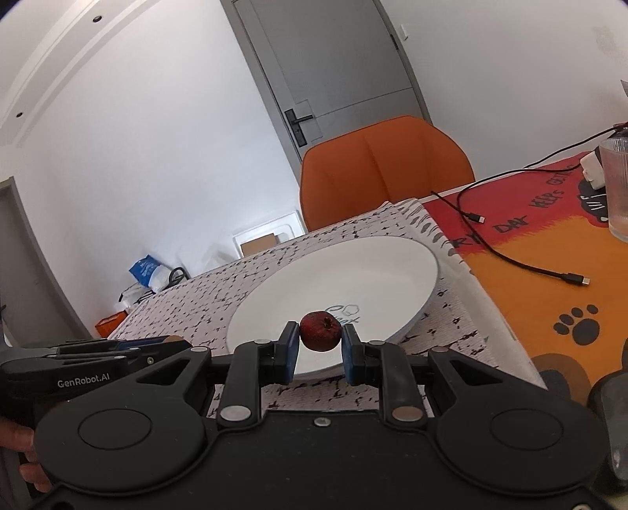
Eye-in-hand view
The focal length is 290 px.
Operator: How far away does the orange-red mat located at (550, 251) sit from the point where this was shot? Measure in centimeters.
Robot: 23.8 centimeters
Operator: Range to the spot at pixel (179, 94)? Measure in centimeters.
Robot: 148.4 centimeters
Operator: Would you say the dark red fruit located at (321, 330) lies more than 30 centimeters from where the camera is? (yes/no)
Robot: No
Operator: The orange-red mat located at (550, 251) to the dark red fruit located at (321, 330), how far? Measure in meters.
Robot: 0.266 meters
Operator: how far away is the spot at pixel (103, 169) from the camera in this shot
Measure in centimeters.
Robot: 165.6 centimeters
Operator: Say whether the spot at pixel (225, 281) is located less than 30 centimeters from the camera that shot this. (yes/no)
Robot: No
